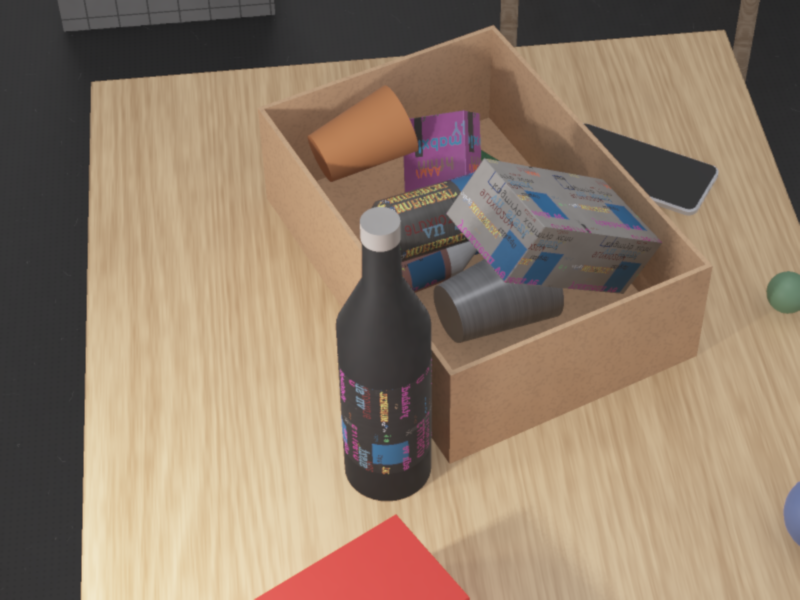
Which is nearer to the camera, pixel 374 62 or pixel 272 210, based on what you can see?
pixel 272 210

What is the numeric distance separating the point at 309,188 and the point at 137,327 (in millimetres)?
210

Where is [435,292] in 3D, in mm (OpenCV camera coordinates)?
(32, -7, 1549)

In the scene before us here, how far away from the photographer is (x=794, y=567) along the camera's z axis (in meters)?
1.401

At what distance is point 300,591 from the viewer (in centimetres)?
129.7

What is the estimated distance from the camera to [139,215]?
169.3cm

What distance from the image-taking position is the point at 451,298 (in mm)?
1516

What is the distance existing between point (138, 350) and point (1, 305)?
3.309ft

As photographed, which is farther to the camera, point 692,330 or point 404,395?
point 692,330

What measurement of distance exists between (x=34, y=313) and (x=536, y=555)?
1289 millimetres

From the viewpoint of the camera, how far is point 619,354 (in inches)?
58.75

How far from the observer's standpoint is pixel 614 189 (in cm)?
157.7

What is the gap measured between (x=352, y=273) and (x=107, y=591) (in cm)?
35.8

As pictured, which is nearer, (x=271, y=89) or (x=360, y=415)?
(x=360, y=415)

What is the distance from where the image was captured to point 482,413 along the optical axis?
1450mm

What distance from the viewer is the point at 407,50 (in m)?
2.906

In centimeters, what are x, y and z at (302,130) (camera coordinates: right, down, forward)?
(-9.6, -16.6, 166.1)

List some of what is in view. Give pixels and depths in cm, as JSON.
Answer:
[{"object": "bottle", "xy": [384, 370], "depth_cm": 132.3}, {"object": "cup", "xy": [364, 136], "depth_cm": 158.0}]
